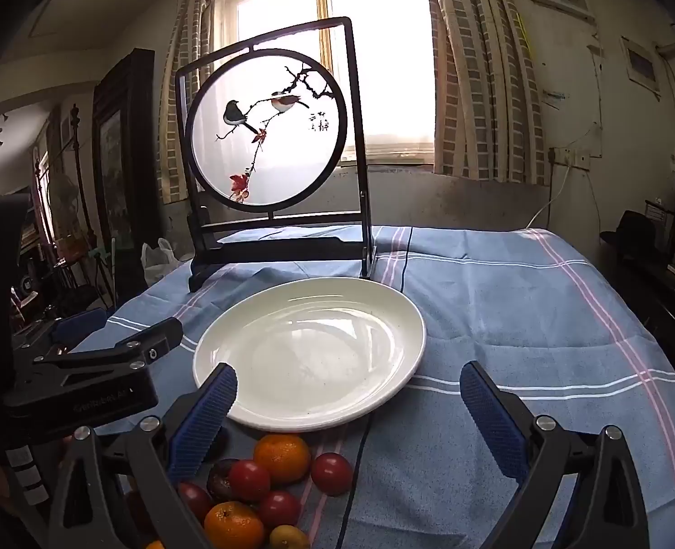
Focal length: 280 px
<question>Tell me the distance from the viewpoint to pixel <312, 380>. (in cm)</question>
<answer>Approx. 26.3 cm.</answer>
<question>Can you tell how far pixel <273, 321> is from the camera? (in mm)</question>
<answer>Approx. 364 mm.</answer>
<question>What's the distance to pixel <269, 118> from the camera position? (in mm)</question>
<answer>Approx. 407 mm.</answer>
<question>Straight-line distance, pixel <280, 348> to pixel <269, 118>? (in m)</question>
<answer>Approx. 0.363 m.</answer>
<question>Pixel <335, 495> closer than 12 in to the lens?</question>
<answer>Yes.</answer>
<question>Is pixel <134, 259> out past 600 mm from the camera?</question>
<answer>Yes.</answer>
